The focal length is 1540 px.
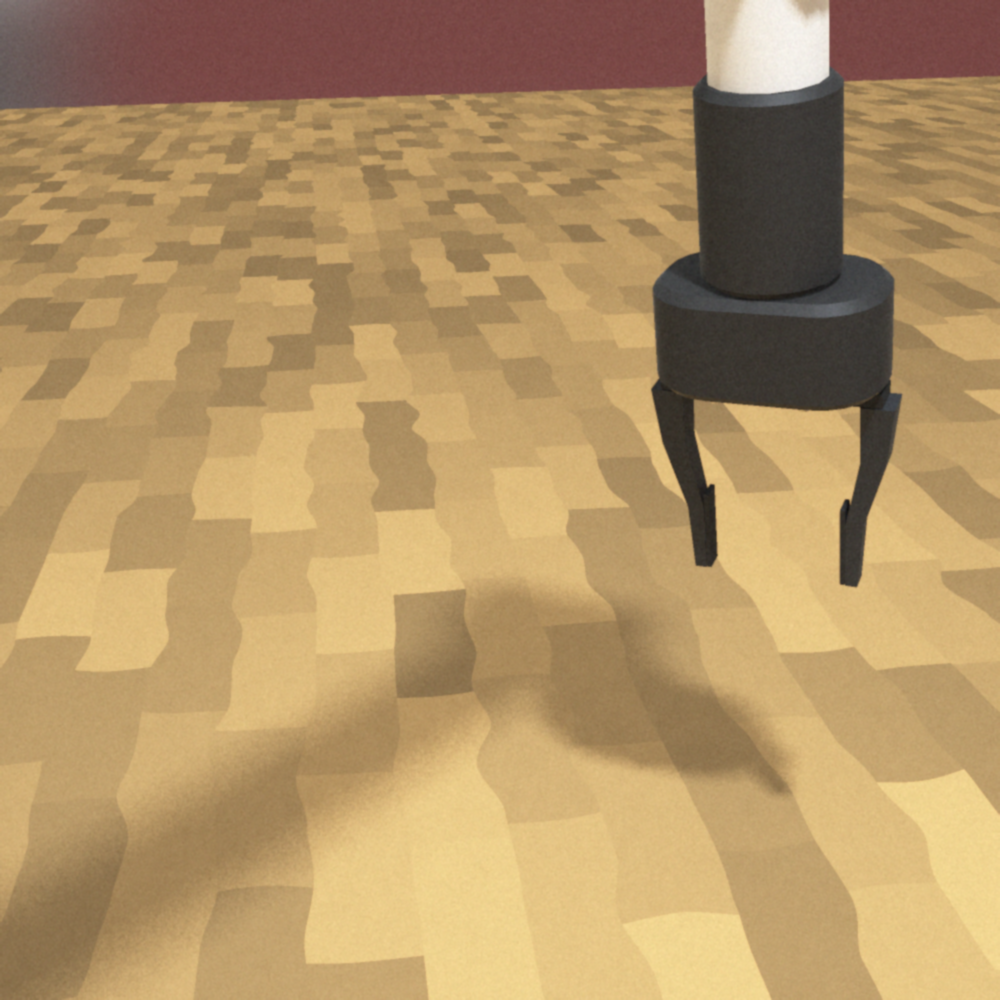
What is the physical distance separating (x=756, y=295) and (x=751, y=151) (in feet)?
0.172

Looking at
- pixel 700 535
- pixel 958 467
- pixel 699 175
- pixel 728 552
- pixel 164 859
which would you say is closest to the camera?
pixel 699 175

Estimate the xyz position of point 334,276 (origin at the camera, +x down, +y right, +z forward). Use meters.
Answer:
(-0.284, -0.210, 1.955)

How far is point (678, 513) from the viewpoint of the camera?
43.70 inches

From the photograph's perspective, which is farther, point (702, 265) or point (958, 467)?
point (958, 467)

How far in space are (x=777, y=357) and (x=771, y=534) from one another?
528 millimetres

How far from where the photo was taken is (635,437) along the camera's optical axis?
4.213ft

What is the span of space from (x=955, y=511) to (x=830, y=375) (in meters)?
0.593

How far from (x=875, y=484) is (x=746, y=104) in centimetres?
15.8

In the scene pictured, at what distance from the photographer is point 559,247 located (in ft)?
6.920

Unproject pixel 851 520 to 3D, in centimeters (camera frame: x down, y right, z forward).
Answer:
(0.8, 13.7, 59.9)

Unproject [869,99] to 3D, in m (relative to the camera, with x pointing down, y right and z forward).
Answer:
(-1.037, 0.957, 3.986)

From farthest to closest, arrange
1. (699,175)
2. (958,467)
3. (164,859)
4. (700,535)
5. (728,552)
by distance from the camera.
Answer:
(958,467)
(728,552)
(164,859)
(700,535)
(699,175)

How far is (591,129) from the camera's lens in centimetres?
347.3

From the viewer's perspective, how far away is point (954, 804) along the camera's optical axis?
0.728m

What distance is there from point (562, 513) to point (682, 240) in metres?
1.108

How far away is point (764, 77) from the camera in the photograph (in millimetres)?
511

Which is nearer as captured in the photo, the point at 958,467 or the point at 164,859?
the point at 164,859

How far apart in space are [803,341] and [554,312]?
1200 millimetres

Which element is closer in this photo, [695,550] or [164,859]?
[695,550]

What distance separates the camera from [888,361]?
0.562 metres

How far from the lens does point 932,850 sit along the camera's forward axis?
692 mm

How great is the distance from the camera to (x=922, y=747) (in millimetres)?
780
